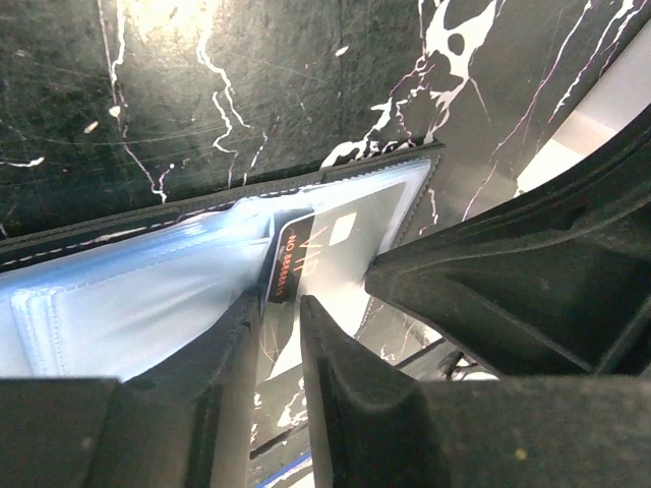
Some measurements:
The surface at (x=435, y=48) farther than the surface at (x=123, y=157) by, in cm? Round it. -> 4 centimeters
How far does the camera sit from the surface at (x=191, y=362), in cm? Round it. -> 8 centimeters
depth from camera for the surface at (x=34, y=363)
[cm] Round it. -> 10 centimeters
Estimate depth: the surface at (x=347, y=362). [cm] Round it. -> 9 centimeters
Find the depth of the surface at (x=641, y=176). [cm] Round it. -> 10 centimeters
